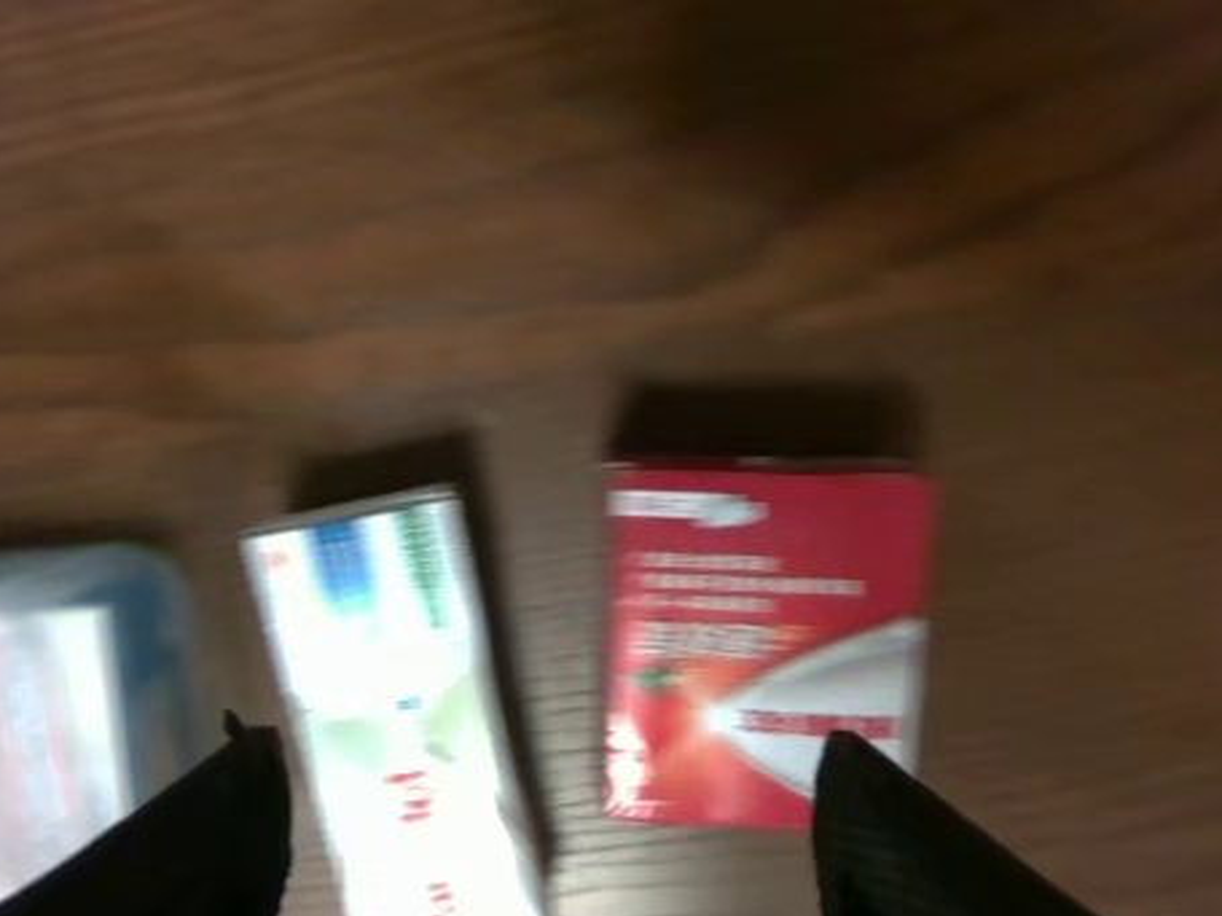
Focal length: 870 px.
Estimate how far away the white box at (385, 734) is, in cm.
22.4
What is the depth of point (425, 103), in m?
0.216
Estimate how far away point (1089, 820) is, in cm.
23.0
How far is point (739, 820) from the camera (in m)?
0.208
